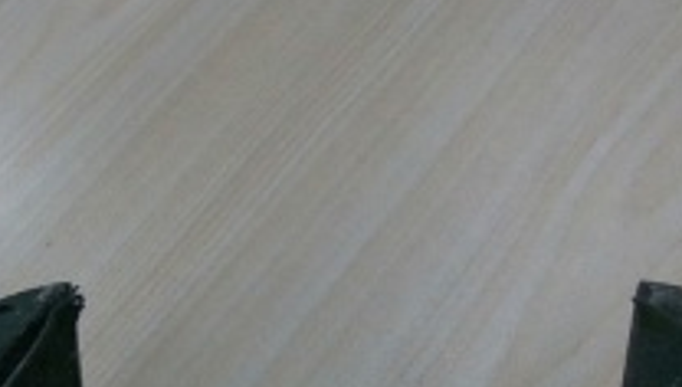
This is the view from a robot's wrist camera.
please estimate depth for the spot at pixel (x=37, y=18)
A) 24.9 centimeters
B) 4.7 centimeters
C) 14.3 centimeters
D) 8.2 centimeters
Answer: A)
distance from camera to the spot at pixel (x=86, y=155)?
A) 20.0 centimeters
B) 40.5 centimeters
Answer: A)
how far away is the spot at pixel (x=349, y=1) from the camera in this shot
A) 21.1 centimeters
B) 6.6 centimeters
C) 11.8 centimeters
D) 37.7 centimeters
Answer: A)
am i right that the spot at pixel (x=126, y=21) is further from camera than the spot at pixel (x=8, y=244)
A) No
B) Yes
Answer: B)
Does the spot at pixel (x=313, y=40) sit beyond the 15 centimeters mark from the camera?
A) Yes
B) No
Answer: A)
How far do you reckon the spot at pixel (x=313, y=40) is from the spot at pixel (x=126, y=21)?
A) 4.3 centimeters
B) 7.0 centimeters
C) 11.3 centimeters
Answer: B)
